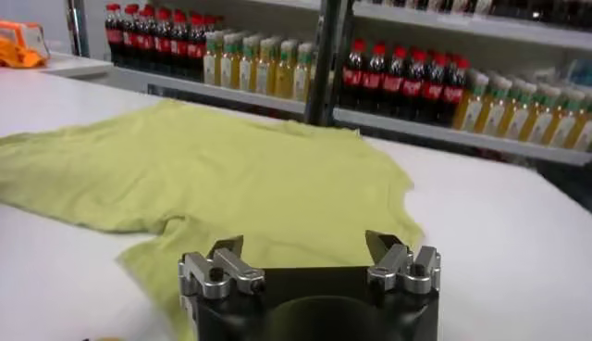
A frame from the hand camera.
In this image, the depth of the surface at column 356, row 26 is roughly 49.5 in.
In this image, the depth of the surface at column 548, row 187 is roughly 21.4 in.
In this image, the depth of the surface at column 275, row 52 is roughly 45.3 in.
In this image, the depth of the surface at column 405, row 38 is roughly 49.5 in.
In this image, the depth of the surface at column 389, row 94 is roughly 43.0 in.
In this image, the depth of the surface at column 23, row 55 is roughly 32.1 in.
